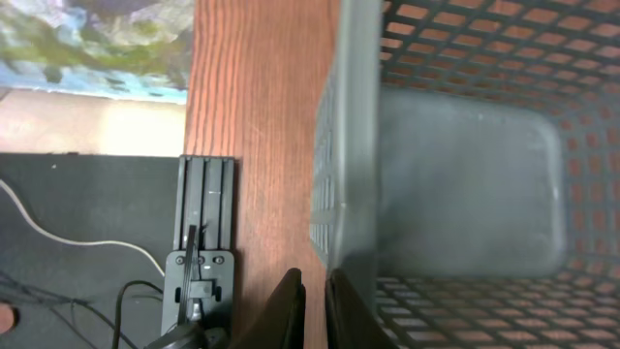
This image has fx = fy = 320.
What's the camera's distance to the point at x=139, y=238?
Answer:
About 1.046m
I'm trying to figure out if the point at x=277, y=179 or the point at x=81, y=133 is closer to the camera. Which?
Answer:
The point at x=277, y=179
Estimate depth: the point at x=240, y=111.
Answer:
About 0.393m
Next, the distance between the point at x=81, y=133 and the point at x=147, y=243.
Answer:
About 0.461m
